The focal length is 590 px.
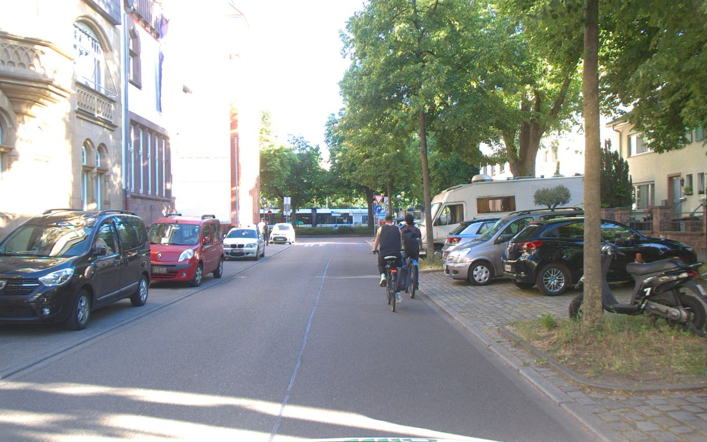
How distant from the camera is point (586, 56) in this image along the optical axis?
7024 millimetres

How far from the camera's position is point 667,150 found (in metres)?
30.2

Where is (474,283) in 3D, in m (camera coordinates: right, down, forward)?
(2.80, 1.53, 14.43)

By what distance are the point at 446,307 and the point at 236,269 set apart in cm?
1231

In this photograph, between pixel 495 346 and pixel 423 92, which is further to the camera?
pixel 423 92

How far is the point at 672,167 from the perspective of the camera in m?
29.7

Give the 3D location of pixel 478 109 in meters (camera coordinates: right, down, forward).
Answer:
(3.94, -3.38, 19.60)

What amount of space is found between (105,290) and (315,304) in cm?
391

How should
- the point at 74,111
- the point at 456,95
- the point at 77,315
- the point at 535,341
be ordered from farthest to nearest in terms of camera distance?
the point at 456,95 > the point at 74,111 > the point at 77,315 > the point at 535,341

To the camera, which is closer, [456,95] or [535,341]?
[535,341]

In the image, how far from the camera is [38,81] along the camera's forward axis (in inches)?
522

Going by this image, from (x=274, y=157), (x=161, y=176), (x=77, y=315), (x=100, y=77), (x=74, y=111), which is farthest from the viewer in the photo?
(x=274, y=157)

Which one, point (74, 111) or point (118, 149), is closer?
point (74, 111)

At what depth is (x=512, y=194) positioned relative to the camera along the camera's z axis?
2161 cm

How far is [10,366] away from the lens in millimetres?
6879

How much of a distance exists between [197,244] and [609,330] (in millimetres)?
12818

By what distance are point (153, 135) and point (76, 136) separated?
7374 mm

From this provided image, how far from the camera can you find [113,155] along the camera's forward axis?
64.9 feet

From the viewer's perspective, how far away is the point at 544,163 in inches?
1641

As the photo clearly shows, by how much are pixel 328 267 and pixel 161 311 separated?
11152 mm

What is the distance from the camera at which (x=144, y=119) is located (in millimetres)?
22799

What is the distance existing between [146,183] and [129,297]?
13.0m

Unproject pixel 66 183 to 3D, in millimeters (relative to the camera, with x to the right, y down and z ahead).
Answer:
(-7857, -861, 15943)
